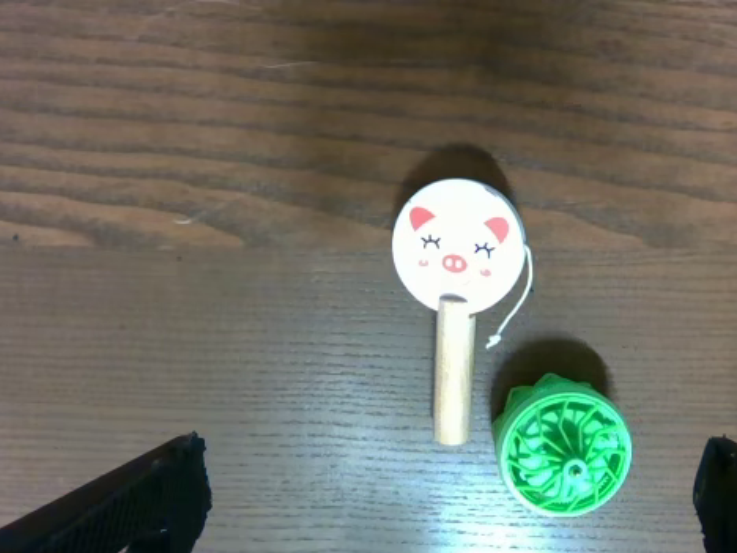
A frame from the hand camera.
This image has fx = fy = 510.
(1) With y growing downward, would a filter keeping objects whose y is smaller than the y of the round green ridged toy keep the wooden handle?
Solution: yes
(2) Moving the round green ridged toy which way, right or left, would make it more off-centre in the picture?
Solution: right
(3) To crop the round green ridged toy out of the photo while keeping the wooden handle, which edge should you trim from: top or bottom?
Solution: bottom
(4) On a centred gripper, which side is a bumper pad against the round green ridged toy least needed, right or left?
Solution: left
